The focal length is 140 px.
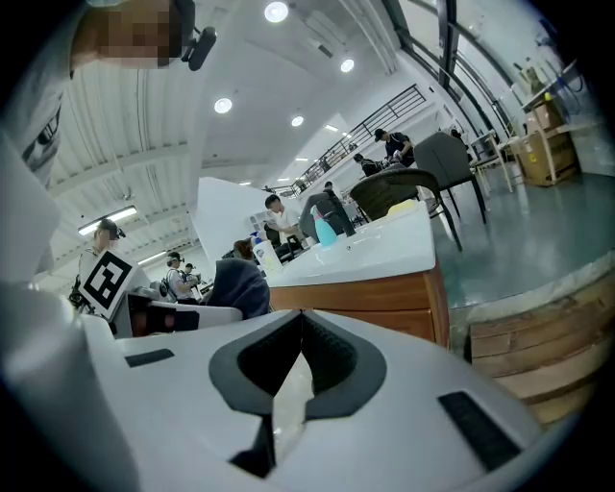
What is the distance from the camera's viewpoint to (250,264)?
0.19 metres

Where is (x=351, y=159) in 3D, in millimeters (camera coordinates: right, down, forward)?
(1941, -3441, 5432)

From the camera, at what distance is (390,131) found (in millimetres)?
4043

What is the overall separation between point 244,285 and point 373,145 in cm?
640.5

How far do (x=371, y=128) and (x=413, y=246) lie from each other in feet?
21.44

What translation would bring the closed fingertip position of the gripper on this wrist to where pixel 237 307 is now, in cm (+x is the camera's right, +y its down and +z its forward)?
(-7.2, 2.4, 4.7)

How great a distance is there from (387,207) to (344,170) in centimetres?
600.8

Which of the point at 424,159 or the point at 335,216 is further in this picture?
the point at 424,159

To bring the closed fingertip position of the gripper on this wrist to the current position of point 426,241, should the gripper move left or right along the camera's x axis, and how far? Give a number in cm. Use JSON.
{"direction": "right", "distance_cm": 19.1}

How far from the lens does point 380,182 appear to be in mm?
642

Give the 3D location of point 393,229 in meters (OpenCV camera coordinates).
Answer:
(0.229, -0.032, 0.339)

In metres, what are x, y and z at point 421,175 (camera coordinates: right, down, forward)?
(0.558, -0.317, 0.549)

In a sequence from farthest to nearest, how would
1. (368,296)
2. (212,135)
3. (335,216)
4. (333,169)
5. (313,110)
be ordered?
(333,169)
(313,110)
(212,135)
(335,216)
(368,296)

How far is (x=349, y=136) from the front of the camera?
516.2 cm

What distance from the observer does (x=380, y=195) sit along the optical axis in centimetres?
69.4

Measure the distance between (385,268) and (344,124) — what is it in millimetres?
6928

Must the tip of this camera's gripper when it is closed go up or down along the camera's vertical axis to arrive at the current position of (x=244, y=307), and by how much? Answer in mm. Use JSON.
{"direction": "down", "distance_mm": 25}

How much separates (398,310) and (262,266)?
0.53m

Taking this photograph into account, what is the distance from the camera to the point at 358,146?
501.5 centimetres

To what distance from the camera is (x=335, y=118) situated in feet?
16.17

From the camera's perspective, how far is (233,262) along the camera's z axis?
0.589ft

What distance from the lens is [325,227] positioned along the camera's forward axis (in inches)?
25.92

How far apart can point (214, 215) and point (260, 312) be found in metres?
3.88

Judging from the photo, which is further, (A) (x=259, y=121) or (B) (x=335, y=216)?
(A) (x=259, y=121)

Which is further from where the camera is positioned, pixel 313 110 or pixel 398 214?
pixel 313 110

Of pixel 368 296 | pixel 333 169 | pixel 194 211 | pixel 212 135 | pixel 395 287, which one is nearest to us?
pixel 395 287

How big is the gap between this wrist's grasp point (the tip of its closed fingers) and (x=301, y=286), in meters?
0.28
